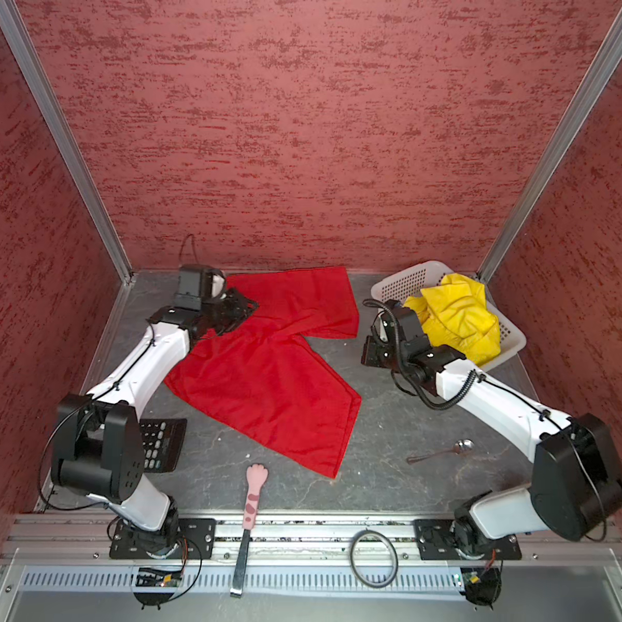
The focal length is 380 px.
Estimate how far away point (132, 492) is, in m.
0.482
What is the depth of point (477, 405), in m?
0.555
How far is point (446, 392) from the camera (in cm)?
60.3
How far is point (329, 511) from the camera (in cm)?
79.8
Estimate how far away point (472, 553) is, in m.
0.679
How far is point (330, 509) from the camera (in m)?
0.797
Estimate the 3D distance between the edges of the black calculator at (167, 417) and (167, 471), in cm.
12.1
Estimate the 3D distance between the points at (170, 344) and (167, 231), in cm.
66.8
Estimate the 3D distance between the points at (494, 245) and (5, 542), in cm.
144.9
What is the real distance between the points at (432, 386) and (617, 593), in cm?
56.3
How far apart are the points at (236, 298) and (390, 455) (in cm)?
50.5
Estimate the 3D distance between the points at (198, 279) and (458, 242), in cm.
87.9
